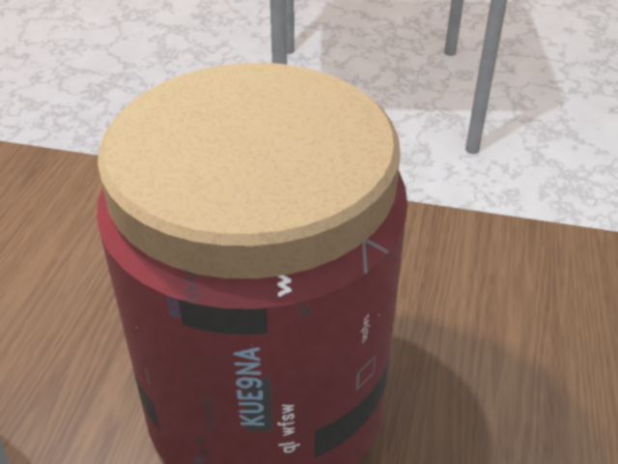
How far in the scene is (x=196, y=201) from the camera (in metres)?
0.190

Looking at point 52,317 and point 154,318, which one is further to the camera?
point 52,317

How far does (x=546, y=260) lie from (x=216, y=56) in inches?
61.34

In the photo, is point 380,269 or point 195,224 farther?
point 380,269

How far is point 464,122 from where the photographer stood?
5.315 feet

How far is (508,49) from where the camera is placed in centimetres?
184.1

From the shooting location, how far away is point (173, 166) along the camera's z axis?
0.657 feet

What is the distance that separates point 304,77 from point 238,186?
0.054 metres

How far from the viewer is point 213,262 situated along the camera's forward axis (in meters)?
0.186

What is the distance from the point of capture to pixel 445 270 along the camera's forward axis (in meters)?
0.345

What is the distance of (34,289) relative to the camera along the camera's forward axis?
0.336 meters

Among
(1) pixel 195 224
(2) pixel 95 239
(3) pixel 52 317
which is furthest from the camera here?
(2) pixel 95 239

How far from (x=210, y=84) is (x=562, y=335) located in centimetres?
18.1

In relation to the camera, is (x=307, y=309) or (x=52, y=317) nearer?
(x=307, y=309)

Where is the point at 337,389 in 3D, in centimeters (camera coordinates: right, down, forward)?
(0.8, 4.6, 22.6)

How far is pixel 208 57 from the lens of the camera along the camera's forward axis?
5.942 feet

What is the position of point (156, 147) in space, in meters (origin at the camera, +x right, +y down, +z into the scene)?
(-0.040, -0.022, 0.207)

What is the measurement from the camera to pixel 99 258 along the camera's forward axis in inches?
13.77

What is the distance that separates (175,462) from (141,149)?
11.1cm

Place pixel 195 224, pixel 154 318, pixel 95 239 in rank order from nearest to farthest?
pixel 195 224 < pixel 154 318 < pixel 95 239

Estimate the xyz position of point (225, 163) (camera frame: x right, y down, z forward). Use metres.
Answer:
(-0.022, -0.018, 0.201)
